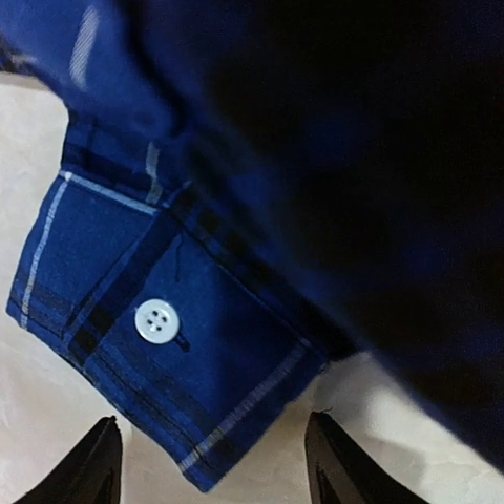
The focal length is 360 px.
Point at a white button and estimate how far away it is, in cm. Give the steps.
Pixel: (158, 320)
Endpoints: (140, 305), (172, 337)
Size in the image = sqrt((172 - 140)^2 + (337 - 305)^2) = 45 px
Physical size ≈ 1.3 cm
Depth = focal length * physical size / size in the image = 360 * 1.3 / 45 = 10.4 cm
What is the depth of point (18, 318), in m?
0.109
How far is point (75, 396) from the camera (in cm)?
11.7
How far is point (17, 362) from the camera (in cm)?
12.4
